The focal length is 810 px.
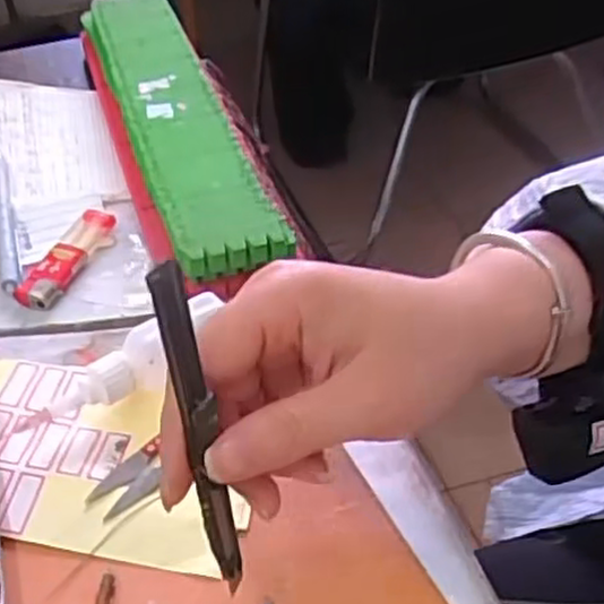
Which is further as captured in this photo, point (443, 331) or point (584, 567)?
point (584, 567)

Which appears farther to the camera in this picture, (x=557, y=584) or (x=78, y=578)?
(x=557, y=584)

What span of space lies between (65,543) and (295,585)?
0.327 ft

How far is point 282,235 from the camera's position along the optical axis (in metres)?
0.446

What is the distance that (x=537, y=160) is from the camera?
191.0 centimetres

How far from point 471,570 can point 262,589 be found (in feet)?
0.280

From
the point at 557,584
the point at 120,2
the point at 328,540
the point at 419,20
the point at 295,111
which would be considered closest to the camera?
the point at 328,540

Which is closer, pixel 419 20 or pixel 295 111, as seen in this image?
pixel 419 20

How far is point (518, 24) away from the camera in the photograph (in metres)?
1.350

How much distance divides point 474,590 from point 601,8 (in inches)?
50.59

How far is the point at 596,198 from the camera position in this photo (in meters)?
0.343

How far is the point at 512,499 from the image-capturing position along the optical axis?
53.2 centimetres

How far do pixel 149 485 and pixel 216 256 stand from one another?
0.132 metres

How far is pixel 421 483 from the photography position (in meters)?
0.359

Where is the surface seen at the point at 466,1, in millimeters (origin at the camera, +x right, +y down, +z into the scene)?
(228, -422, 1288)

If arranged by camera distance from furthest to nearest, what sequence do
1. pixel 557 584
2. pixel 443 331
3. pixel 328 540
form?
pixel 557 584, pixel 328 540, pixel 443 331

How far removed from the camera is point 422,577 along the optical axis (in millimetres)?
322

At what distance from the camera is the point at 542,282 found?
12.49 inches

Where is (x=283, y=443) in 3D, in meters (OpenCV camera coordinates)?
(-0.006, 0.046, 0.258)

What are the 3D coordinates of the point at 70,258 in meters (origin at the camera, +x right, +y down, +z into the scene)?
(-0.134, -0.024, 0.464)

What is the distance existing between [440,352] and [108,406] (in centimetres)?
16.9

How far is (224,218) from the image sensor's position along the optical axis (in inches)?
17.47

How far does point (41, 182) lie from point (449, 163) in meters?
1.331
